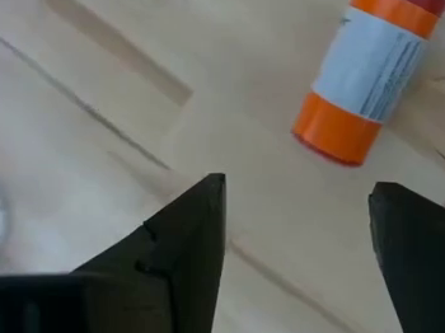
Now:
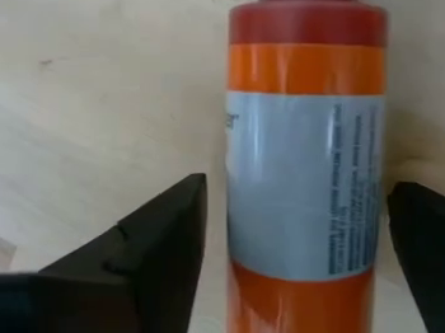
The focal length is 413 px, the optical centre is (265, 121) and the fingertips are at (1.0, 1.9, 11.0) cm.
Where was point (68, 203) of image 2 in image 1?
[225, 63]
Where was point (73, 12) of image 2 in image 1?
out of view
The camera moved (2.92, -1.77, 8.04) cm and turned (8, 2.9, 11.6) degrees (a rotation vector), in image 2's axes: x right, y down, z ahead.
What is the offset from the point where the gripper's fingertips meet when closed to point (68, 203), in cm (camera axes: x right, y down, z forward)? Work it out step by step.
In image 1: (225, 63)
Lens distortion: small
Without the rotation = (225, 63) rotated by (-8, -2.9, -11.6) degrees = (199, 132)
Disparity in x = 199 − 68 = 131 px
Pixels from centre = 199 − 265 = -66 px
Depth = (focal length × move right − pixels from centre × move ahead) / disparity = (413 × 2.92 − (-66) × 8.04) / 131 = (1205.96 − (-530.64)) / 131 = 1736.6 / 131 = 13.3 cm
Right of the camera = (x − centre x) × depth / focal length = (68 − 265) × 13.3 / 413 = -6.3 cm
Down from the camera = (y − centre y) × depth / focal length = (203 − 121) × 13.3 / 413 = 2.6 cm
From the fingertips = (right, down, depth) − fingertips = (-6.3, 2.6, 13.3) − (1.0, 1.9, 11.0) = (-7.3, 0.7, 2.3) cm
Is that point where the fingertips would close? no
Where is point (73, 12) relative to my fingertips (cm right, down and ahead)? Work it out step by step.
In image 1: out of view, so can't triangulate
Depth by eye ≈ 11.7 cm
Right of the camera = (x − centre x) × depth / focal length = (73 − 265) × 11.7 / 413 = -5.4 cm
Down from the camera = (y − centre y) × depth / focal length = (12 − 121) × 11.7 / 413 = -3.1 cm
From the fingertips = (right, down, depth) − fingertips = (-5.4, -3.1, 11.7) − (1.0, 1.9, 11.0) = (-6.4, -5.0, 0.7) cm
Is that point where the fingertips would close? no
